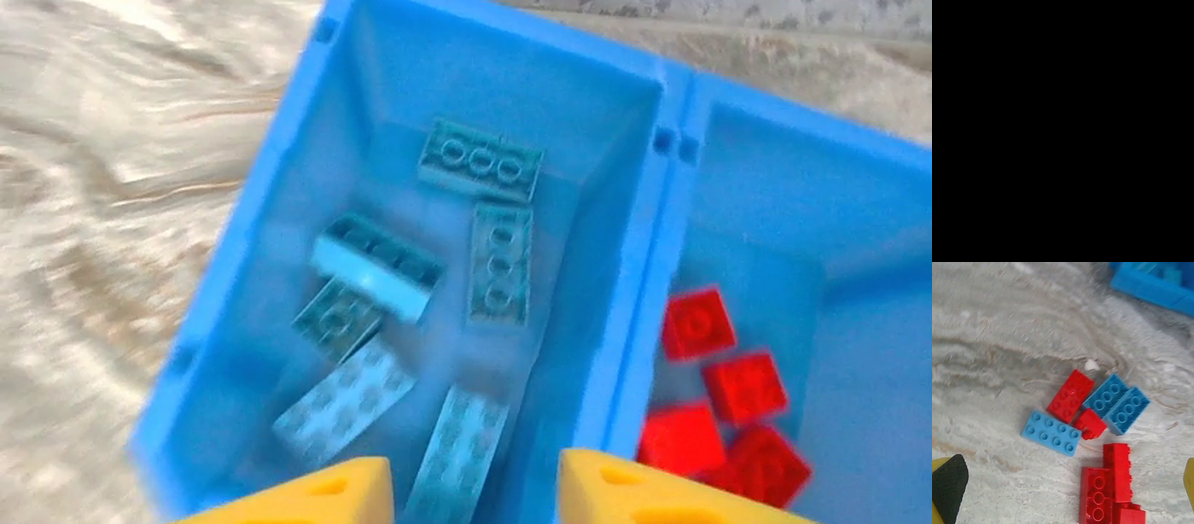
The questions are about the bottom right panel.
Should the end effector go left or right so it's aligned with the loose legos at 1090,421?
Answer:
right
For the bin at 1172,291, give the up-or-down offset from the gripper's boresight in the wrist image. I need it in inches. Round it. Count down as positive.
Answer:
-2
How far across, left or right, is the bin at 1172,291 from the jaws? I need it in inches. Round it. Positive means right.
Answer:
6
